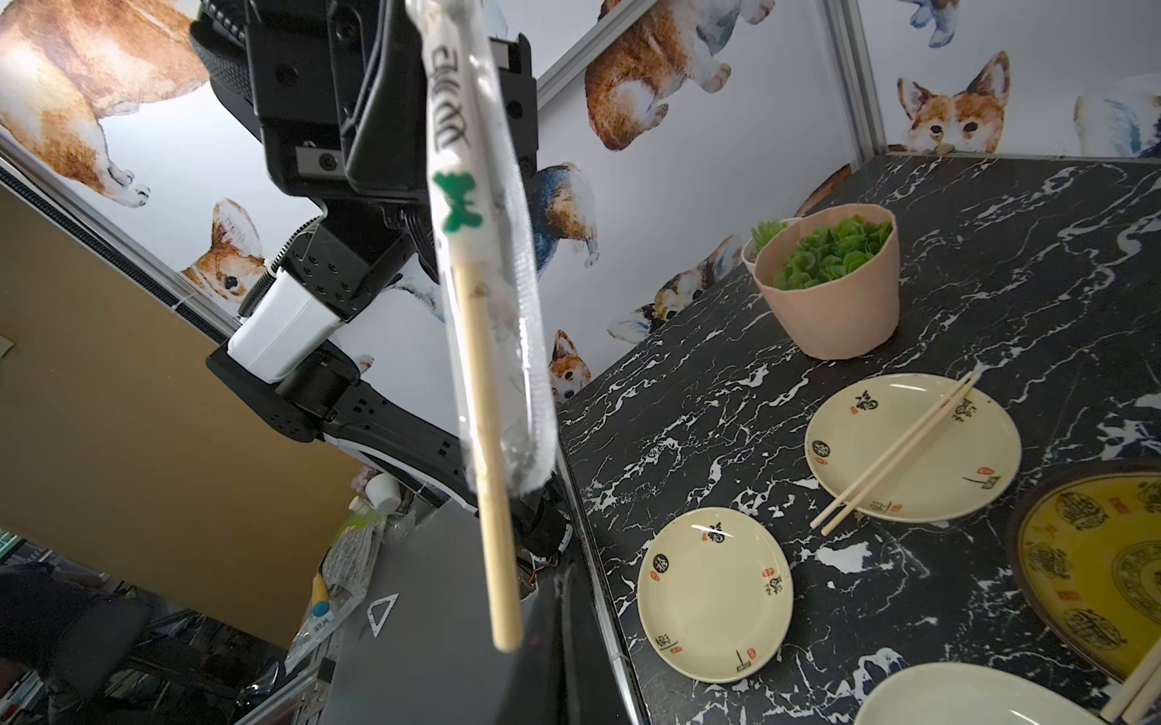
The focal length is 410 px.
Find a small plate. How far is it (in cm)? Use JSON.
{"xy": [715, 590], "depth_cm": 39.7}
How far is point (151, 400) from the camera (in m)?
0.795
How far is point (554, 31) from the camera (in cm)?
56.8
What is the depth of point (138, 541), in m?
0.924
